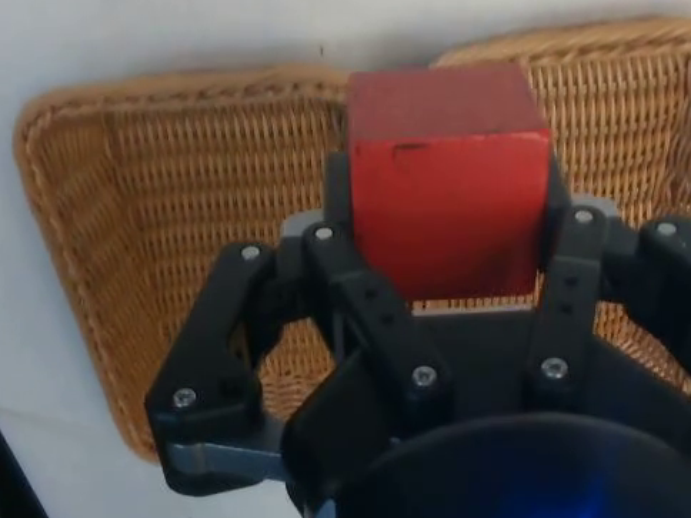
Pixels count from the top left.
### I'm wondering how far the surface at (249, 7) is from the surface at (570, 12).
17 centimeters or so.

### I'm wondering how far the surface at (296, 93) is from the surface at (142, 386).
25 centimeters or so.

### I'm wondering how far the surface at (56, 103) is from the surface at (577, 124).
28 centimeters or so.

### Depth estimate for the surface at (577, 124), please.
That's 50 centimeters.

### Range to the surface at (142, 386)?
The surface at (142, 386) sits about 58 centimeters away.

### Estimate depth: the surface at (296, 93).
It's roughly 43 centimeters from the lens.

